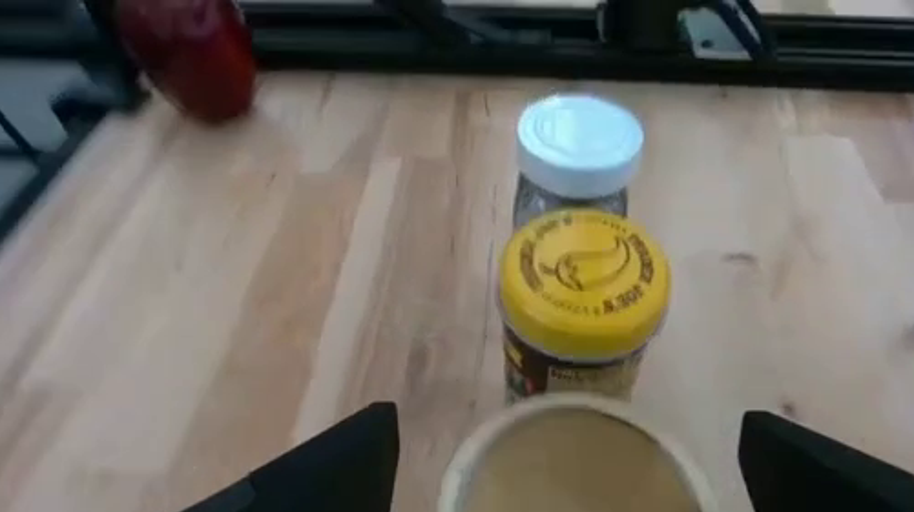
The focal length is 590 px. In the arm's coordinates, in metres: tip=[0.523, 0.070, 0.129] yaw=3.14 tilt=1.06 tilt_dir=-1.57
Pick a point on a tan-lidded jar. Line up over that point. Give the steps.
Tan-lidded jar: at (573, 507)
Where the gripper would land: (564, 507)
Gap right in the picture: about 0.002 m
Gap up in the picture: about 0.000 m
Picture right, in the arm's axes = (cos(yaw), sin(yaw)) = (cos(3.14), sin(3.14)) = (-1.000, 0.002)
Picture up, in the arm's axes = (-sin(yaw), cos(yaw)) = (-0.002, -1.000)
Move = gap right * picture right + gap up * picture up = 0.002 * (-1.000, 0.002) + 0.000 * (-0.002, -1.000) = (-0.002, 0.000) m
Goal = tip + move = (0.523, 0.070) + (-0.002, 0.000) = (0.521, 0.070) m
Length of the move = sqrt((-0.002)^2 + 0.000^2) = 0.002 m
Already lined up (within 0.02 m)? 0.002 < 0.02, so yes
